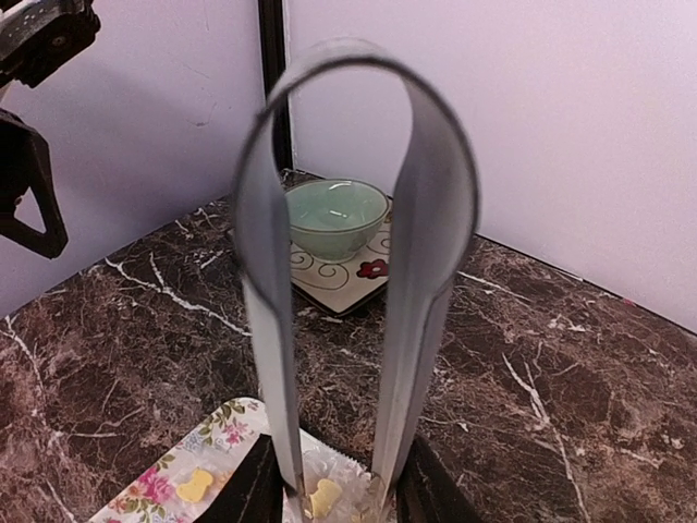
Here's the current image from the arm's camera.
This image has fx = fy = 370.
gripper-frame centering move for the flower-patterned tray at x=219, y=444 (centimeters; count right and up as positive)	(-8.7, -13.6)
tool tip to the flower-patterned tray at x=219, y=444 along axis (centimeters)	9.8
